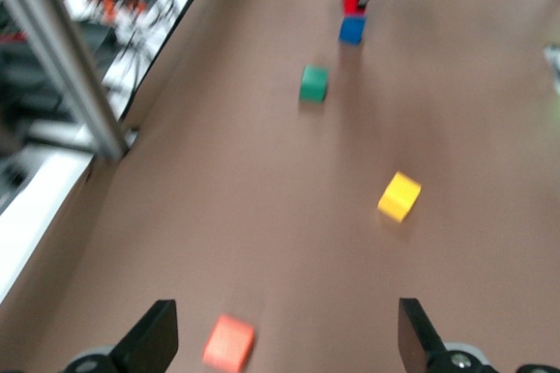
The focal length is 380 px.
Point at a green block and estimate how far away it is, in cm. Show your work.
Location: (314, 76)
Opposite edges: (311, 100), (316, 67)
Size in the image = √((316 − 311)² + (100 − 67)²) = 33 px
True size ≈ 6.8 cm
Depth = focal length × true size / size in the image = 380 × 6.8 / 33 = 78.3 cm
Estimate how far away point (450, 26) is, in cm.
100.7
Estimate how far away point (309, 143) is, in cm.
71.6
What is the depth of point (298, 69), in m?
0.827
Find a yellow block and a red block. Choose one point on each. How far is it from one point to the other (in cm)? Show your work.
Yellow block: at (402, 190), depth ≈ 63.4 cm
Red block: at (230, 340), depth ≈ 46.9 cm
Offset across the image ≈ 31.1 cm
Depth offset = 63.4 − 46.9 = 16.5 cm
Distance = √(offset across the image² + depth offset²) = √(31.1² + 16.5²) = 35.2 cm
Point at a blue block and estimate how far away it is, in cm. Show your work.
Location: (351, 33)
Opposite edges: (348, 43), (355, 16)
Size in the image = √((355 − 348)² + (43 − 16)²) = 28 px
True size ≈ 6.5 cm
Depth = focal length × true size / size in the image = 380 × 6.5 / 28 = 88.2 cm
